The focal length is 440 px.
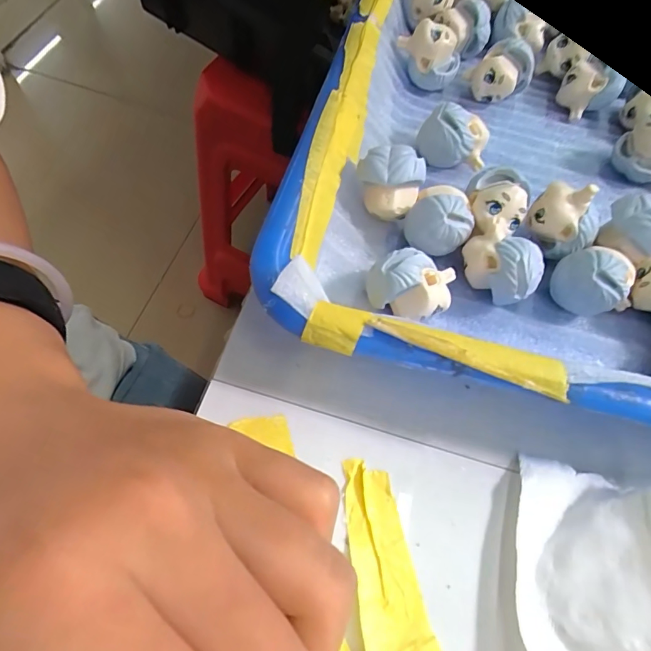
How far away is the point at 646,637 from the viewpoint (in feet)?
0.370

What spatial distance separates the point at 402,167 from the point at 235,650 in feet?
0.452

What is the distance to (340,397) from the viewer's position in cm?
14.0

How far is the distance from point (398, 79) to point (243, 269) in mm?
682

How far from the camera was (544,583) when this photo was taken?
0.405ft

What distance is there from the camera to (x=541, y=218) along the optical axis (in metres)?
0.160

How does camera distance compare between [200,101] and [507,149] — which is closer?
[507,149]

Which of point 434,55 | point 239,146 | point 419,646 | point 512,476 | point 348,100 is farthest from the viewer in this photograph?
point 239,146

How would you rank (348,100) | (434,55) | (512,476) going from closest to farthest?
(512,476) < (348,100) < (434,55)

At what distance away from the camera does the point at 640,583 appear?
11.7 cm

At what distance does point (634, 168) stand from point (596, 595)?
16.6cm

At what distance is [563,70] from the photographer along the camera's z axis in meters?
0.212

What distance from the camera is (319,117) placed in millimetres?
162

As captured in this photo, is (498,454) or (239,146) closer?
(498,454)

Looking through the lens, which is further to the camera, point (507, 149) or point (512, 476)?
point (507, 149)

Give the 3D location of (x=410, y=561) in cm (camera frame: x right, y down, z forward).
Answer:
(2.4, 6.8, 12.6)

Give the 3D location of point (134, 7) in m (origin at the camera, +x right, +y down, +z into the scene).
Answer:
(-0.705, -1.175, 1.622)

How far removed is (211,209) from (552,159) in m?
0.630

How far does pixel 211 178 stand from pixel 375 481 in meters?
0.650

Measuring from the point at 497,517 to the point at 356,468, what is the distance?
0.045 meters

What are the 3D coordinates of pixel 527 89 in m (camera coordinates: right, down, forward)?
(0.098, -0.114, 0.213)

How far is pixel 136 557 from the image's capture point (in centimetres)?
7.4

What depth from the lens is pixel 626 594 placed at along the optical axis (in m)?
0.117
